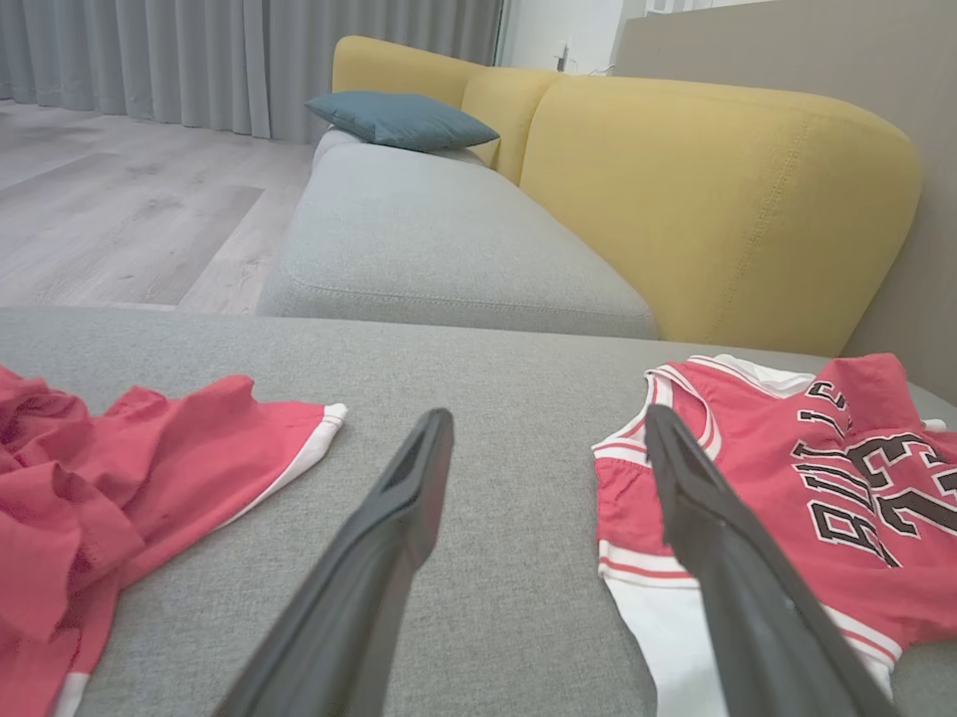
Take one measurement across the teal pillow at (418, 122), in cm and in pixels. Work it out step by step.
Actual size ≈ 65.6 cm
Endpoints: (306, 103), (499, 137)
Size in pixels = √((499 - 306)² + (137 - 103)²) = 196 px
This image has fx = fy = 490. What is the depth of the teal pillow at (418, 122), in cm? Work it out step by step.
Distance from the camera = focal length × actual size / size in pixels = 490 × 65.6 / 196 = 164.0 cm
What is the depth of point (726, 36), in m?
1.170
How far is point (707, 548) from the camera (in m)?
0.076
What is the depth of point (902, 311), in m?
0.765
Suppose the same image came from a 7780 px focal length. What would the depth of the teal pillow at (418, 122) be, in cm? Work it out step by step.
Distance from the camera = focal length × actual size / size in pixels = 7780 × 65.6 / 196 = 2603.9 cm
